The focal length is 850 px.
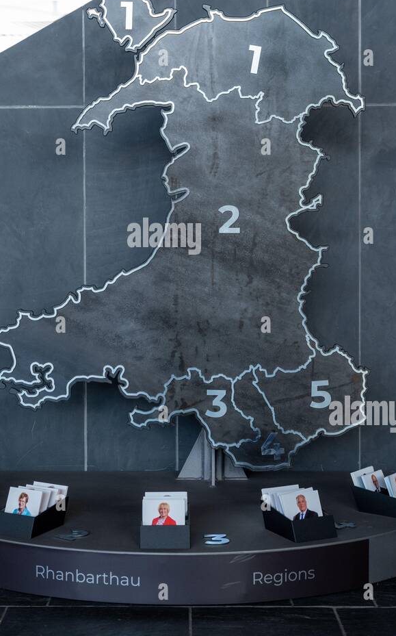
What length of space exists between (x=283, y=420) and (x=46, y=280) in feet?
5.88

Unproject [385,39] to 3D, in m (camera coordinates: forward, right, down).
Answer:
(5.39, 1.21, -1.79)

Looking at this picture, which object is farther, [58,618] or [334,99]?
[334,99]

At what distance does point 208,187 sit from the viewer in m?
4.78

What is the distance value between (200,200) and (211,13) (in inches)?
41.6

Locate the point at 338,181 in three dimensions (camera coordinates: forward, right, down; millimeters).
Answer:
(5467, 911, -881)

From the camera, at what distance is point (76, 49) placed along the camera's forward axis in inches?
210

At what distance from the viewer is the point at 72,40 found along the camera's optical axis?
5318mm

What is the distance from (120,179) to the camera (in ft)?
17.7

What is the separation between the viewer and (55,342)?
15.9 ft

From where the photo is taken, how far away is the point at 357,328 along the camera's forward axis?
5547 mm

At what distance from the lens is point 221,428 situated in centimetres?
480

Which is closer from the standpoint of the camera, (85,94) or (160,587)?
(160,587)

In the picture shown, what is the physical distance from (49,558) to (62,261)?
201 centimetres

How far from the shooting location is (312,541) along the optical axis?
4.24m

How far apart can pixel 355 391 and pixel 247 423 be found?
25.3 inches

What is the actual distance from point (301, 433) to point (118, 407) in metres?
1.32

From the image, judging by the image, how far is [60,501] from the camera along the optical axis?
4.45 metres

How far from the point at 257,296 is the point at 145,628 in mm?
1884

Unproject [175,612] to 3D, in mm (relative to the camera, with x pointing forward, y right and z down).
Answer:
(4068, -108, 1382)
